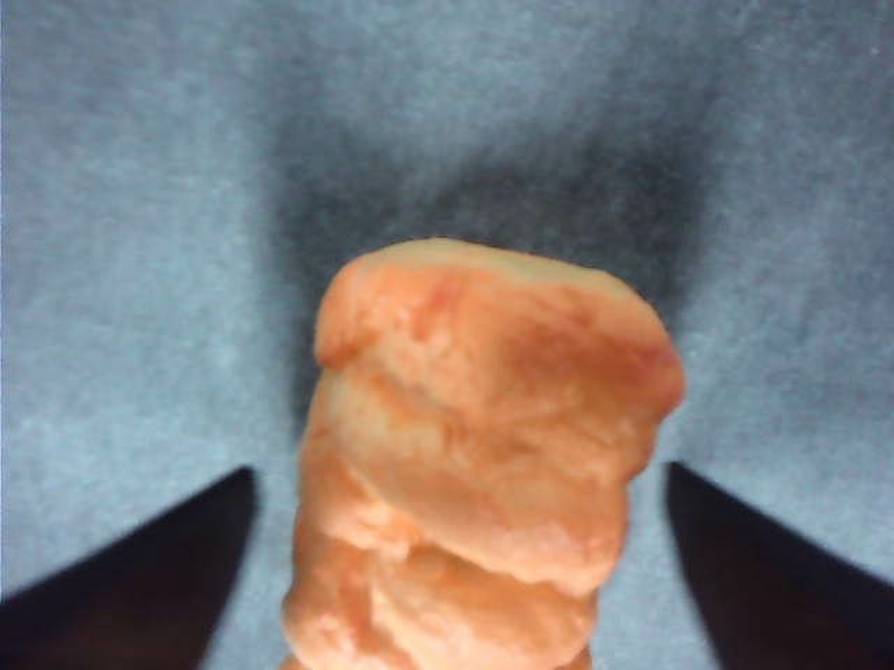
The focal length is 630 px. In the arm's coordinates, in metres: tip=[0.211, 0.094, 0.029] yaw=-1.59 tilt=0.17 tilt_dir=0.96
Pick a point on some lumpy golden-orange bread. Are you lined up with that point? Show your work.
Lumpy golden-orange bread: pixel (497, 387)
Spot straight below the gripper: (463, 483)
Error right in the image ≈ 0.008 m
Error up in the image ≈ 0.032 m
Image right, in the arm's axes = (cos(yaw), sin(yaw)) = (cos(-1.59), sin(-1.59)) = (-0.019, -1.000)
Image up, in the arm's axes = (-sin(yaw), cos(yaw)) = (1.000, -0.019)
Move = error right × image right + error up × image up = 0.008 × (-0.019, -1.000) + 0.032 × (1.000, -0.019) = (0.032, -0.009) m
Goal = tip + move = (0.211, 0.094) + (0.032, -0.009) = (0.243, 0.085) m
Distance to move = √(0.032² + (-0.009)²) = 0.033 m
Lined up (within 0.02 m)? 0.033 ≥ 0.02, so no
